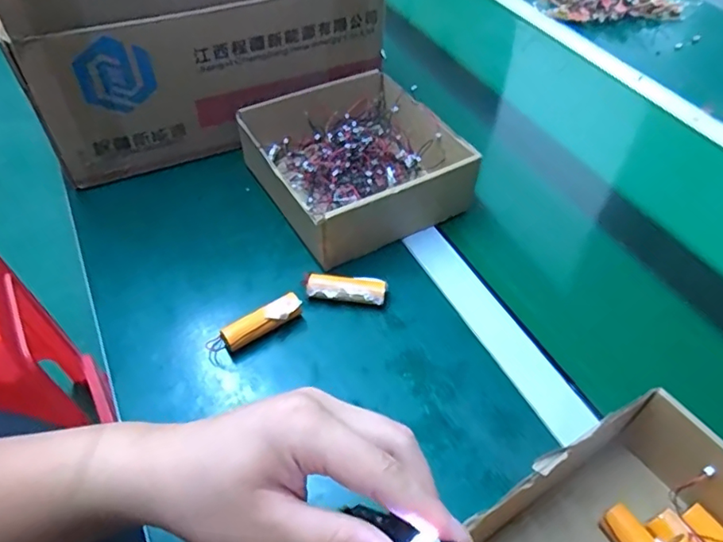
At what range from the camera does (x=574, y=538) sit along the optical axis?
369mm

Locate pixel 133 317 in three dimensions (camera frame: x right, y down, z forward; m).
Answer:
(-0.206, 0.042, 0.491)

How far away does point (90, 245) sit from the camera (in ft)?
1.795

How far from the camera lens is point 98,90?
0.526 meters

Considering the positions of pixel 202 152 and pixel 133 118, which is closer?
pixel 133 118

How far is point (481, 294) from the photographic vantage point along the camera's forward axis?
61.7 centimetres

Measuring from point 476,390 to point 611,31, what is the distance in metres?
0.784

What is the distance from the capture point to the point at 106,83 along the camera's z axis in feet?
1.717

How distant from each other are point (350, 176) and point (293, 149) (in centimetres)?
8.6

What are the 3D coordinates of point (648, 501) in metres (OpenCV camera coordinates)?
(0.195, 0.157, 0.369)

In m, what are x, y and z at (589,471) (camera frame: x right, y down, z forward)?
(0.163, 0.143, 0.388)

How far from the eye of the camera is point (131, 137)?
58.2 cm

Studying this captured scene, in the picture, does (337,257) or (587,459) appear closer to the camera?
(587,459)

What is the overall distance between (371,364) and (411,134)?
301 millimetres

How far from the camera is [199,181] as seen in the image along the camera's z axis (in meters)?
0.622

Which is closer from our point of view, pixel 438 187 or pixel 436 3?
pixel 438 187

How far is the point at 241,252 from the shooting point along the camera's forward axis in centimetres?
54.2

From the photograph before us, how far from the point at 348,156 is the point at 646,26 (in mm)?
691

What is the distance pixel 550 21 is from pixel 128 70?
718 millimetres

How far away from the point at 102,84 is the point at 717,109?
2.603ft

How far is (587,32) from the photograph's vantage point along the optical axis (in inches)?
36.56

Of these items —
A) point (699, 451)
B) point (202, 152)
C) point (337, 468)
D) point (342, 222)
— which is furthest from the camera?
point (202, 152)

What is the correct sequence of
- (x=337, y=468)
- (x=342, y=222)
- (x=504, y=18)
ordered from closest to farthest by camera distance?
(x=337, y=468) < (x=342, y=222) < (x=504, y=18)
